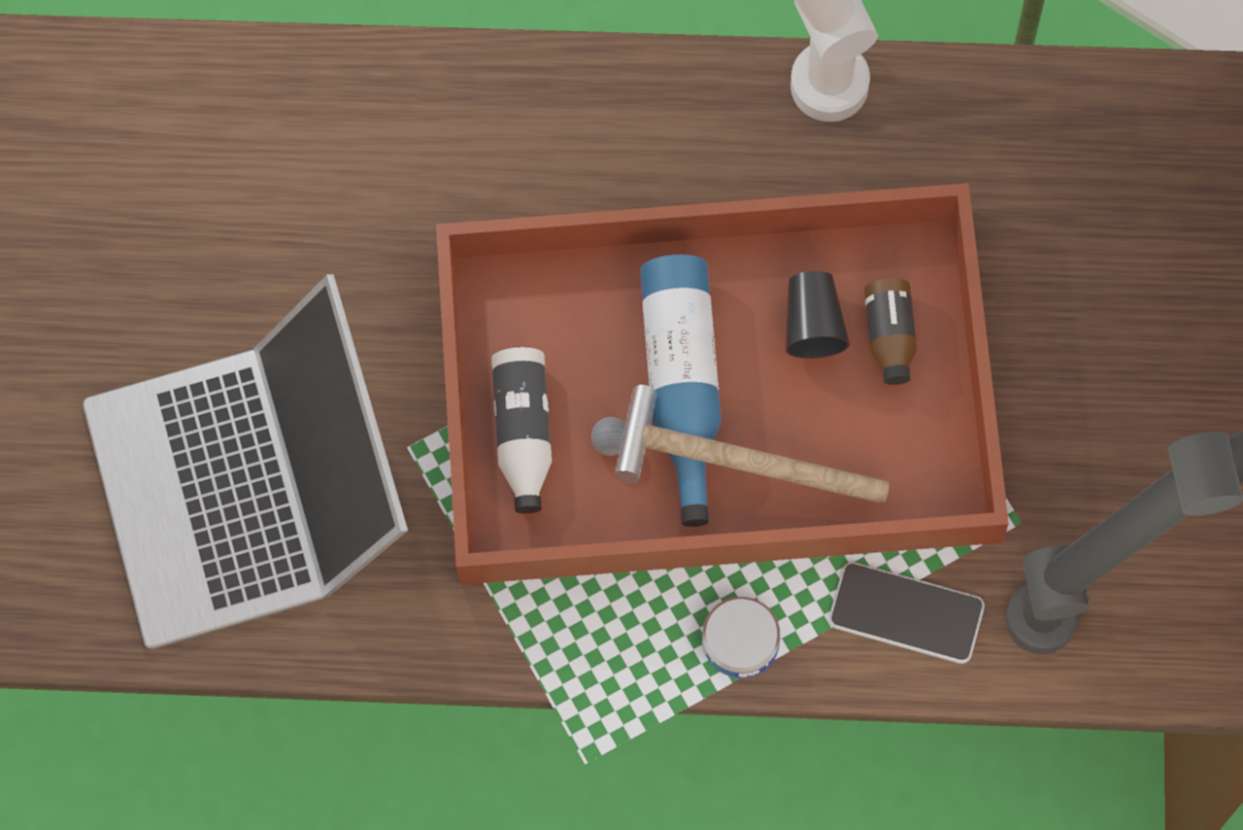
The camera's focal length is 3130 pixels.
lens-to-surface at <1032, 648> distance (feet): 11
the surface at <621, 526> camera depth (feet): 11
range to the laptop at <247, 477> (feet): 11
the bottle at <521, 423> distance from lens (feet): 11
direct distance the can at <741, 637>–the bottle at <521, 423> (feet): 1
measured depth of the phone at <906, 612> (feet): 11
